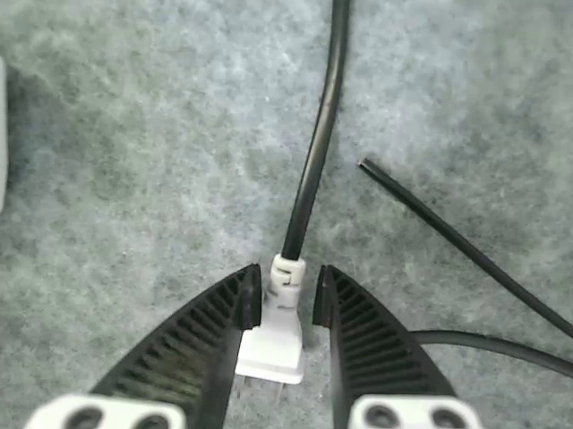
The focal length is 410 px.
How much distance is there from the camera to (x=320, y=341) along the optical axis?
0.455 ft

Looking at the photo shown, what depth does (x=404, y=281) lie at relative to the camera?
13.5 cm

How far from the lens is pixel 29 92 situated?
5.41 inches

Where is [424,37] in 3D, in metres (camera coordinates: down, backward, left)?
(-0.052, -0.122, -0.042)

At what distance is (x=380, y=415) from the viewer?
74mm

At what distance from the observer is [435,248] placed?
0.435ft

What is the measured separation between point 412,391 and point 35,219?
13.2cm

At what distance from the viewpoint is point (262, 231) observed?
135 millimetres

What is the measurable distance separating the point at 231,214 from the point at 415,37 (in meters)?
0.079

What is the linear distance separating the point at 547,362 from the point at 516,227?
47 millimetres

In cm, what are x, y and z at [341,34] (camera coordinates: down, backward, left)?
(-5.3, -12.2, -1.8)

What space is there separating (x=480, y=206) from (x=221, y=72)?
0.093 m

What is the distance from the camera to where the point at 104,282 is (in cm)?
14.4

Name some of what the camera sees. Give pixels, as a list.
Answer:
- white plug [269, 349]
- plug cable [318, 134]

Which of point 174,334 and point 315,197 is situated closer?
point 174,334

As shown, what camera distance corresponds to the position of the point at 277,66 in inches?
4.95

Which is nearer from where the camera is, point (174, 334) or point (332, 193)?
point (174, 334)
